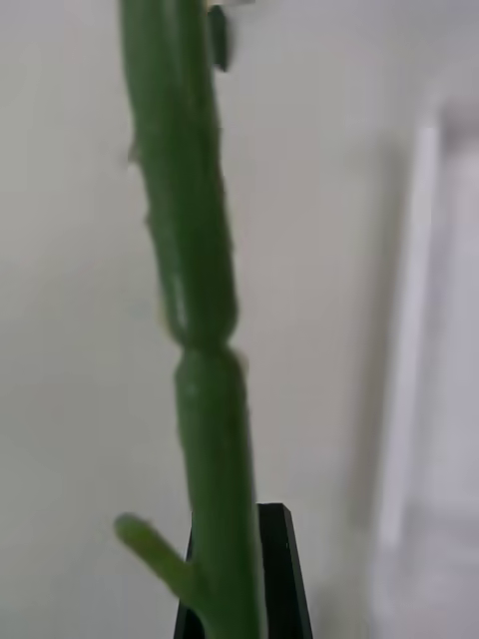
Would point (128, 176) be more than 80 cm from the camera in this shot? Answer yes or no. no
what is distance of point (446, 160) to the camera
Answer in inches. The camera is 10.8 in from point (446, 160).
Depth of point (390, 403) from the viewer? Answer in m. 0.284 m or so.
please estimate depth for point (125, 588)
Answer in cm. Point (125, 588) sits about 36.1 cm away.
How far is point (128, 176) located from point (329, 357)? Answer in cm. Roughly 25.4 cm in a straight line.
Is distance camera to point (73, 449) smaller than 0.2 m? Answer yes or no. no
